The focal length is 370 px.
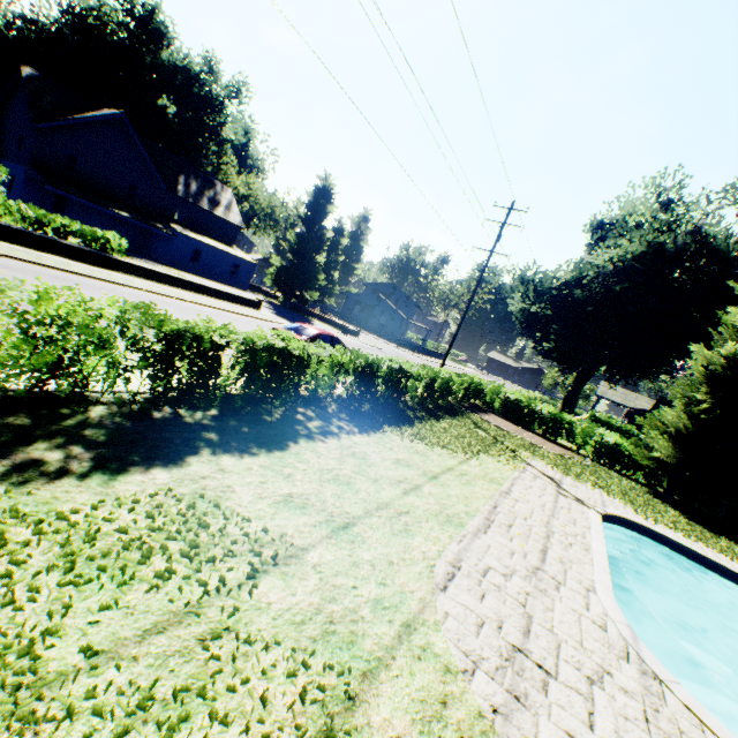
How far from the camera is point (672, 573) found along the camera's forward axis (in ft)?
39.8

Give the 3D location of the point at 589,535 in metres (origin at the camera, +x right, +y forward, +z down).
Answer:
(5.65, 9.44, 4.26)

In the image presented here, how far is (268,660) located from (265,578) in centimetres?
92

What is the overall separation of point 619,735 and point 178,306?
63.5 feet

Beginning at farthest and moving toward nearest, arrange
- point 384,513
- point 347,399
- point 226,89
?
point 226,89 → point 347,399 → point 384,513

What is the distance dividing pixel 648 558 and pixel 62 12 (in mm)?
69559

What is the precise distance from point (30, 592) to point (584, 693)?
5.75 m

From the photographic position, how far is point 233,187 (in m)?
54.7

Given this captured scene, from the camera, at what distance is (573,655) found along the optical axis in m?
4.84

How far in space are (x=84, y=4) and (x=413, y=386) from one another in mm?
65125

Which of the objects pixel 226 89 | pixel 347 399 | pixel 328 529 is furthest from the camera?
pixel 226 89

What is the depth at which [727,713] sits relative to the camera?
9359 millimetres

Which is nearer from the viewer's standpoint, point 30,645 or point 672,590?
point 30,645

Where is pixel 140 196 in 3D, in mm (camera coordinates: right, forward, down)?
(-22738, 36656, -17125)

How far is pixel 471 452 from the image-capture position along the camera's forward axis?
12.8m

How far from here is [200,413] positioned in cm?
743

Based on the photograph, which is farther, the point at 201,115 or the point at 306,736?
the point at 201,115

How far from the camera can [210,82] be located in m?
52.7

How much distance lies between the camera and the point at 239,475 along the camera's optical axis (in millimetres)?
5836

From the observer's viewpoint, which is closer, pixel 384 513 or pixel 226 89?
pixel 384 513

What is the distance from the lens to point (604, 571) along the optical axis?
7.62 meters

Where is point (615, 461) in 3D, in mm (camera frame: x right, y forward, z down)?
(14501, 21734, 5468)

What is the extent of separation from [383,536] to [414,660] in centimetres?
200
